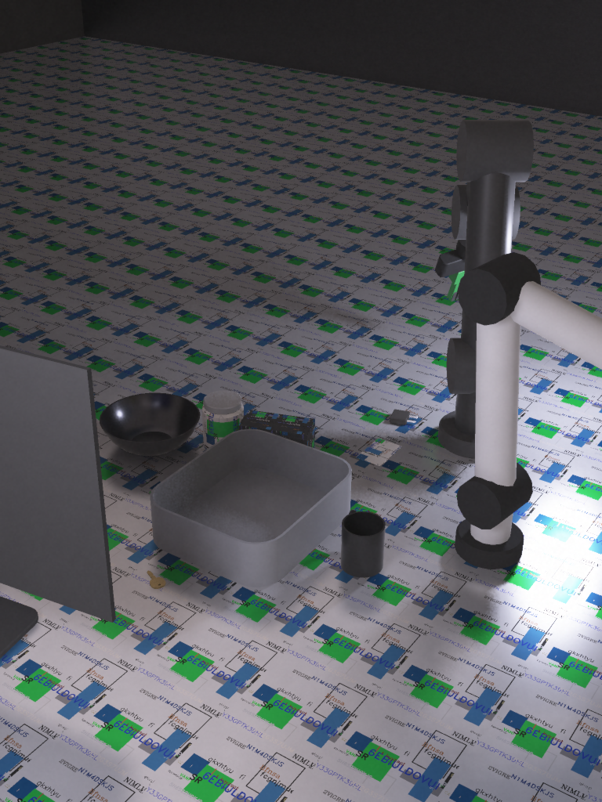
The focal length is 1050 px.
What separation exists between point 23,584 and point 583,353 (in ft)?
2.81

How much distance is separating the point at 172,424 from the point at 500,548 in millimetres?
716

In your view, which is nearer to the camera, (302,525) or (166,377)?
(302,525)

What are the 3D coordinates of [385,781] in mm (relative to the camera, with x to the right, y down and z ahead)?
(107, 483, 1338)

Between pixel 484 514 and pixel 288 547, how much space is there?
31.6 cm

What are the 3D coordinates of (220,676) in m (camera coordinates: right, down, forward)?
(-0.114, 0.391, 1.498)

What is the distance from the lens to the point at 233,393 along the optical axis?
200.9 centimetres

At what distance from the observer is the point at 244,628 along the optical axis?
1586 millimetres

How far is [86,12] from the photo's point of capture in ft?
18.58

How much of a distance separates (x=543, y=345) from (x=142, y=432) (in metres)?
0.97

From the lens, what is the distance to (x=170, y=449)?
1.98m

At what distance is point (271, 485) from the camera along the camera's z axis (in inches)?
75.47

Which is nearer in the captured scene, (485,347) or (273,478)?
(485,347)

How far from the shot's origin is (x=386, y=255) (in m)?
2.93

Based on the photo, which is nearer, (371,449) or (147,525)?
(147,525)

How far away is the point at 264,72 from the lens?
4986mm

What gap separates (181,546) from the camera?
1.72 m
